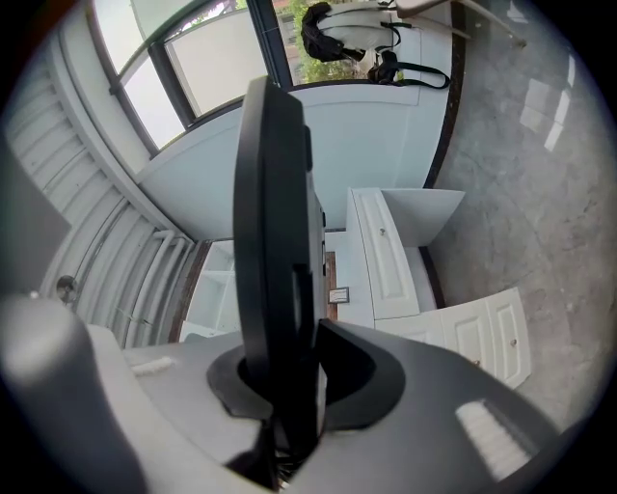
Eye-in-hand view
Question: How much distance separates the camera from the surface at <378, 260>, in centimeters? Answer in JSON.
Answer: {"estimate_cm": 45.2}

Question: Say the depth of the surface at <321, 182>. (Unit: centimeters) Answer in JSON.
Answer: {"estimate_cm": 97.1}

Question: Guess how far the surface at <344, 174> is from the lens. (Unit: centimeters) Answer in JSON.
Answer: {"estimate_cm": 90.8}

Question: how far is it the surface at <231, 143> to the surface at <180, 197>
(Unit: centimeters) Answer in JSON.
Answer: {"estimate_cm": 80.6}

Question: Determine whether the surface at <335, 240> or the surface at <280, 171> is closer to the camera. Answer in JSON.
Answer: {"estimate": "surface at <280, 171>"}

